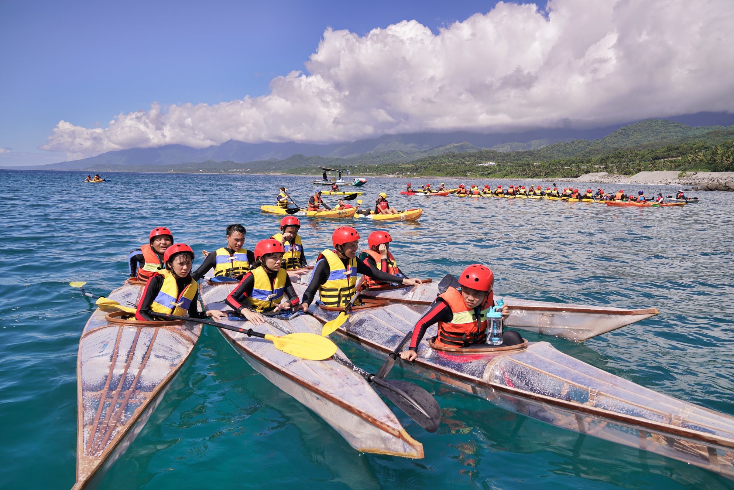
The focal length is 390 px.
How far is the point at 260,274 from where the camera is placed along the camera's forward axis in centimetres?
712

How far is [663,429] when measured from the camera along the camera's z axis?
164 inches

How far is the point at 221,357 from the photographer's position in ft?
23.6

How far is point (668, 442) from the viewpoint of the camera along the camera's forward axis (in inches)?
165

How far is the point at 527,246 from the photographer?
1739cm

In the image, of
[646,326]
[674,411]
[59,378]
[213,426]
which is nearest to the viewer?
[674,411]

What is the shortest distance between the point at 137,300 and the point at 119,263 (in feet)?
20.2

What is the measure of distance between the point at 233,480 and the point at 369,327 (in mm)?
3388

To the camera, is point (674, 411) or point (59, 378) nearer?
point (674, 411)

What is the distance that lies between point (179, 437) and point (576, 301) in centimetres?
941

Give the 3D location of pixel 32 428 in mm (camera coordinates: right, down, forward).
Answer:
(-4396, 2405, 5094)

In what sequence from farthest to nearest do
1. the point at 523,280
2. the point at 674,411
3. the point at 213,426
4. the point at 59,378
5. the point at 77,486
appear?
the point at 523,280 > the point at 59,378 > the point at 213,426 > the point at 674,411 > the point at 77,486

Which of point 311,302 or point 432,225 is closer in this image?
point 311,302

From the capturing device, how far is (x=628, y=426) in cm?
436

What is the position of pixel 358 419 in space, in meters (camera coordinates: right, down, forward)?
(-0.10, 1.91, 4.24)

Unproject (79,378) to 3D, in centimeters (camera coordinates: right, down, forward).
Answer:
(-396, 183, 533)

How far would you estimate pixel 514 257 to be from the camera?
15.4 meters

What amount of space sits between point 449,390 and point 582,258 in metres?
11.8

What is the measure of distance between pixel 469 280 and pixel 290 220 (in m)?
6.92

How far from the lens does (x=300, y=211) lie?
93.6 ft

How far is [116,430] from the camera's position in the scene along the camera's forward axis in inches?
169

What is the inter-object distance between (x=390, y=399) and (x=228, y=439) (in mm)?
2116

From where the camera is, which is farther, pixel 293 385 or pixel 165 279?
pixel 165 279
